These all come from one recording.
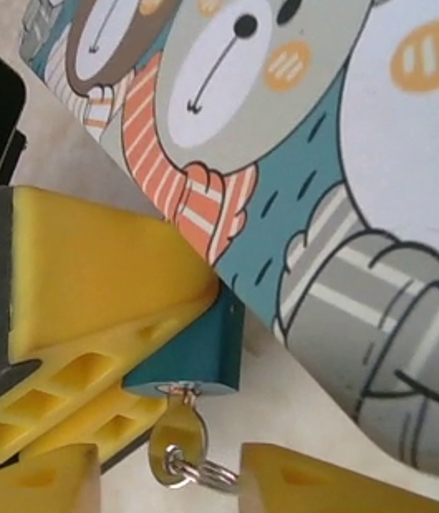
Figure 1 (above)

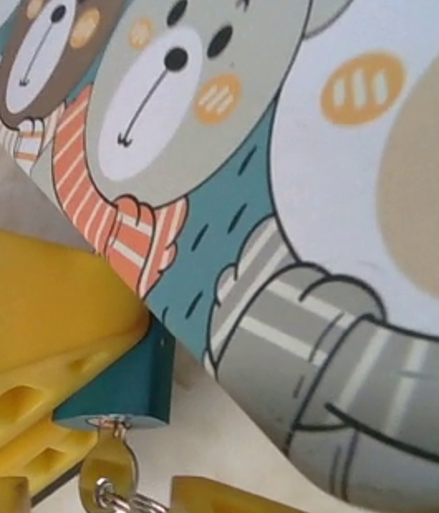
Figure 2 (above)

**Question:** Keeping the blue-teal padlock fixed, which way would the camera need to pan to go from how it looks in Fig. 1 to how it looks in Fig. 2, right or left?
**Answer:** Right.

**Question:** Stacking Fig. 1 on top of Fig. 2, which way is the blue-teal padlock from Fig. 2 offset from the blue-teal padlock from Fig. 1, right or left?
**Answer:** Left.

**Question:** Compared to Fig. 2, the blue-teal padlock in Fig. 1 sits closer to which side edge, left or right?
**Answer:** Right.

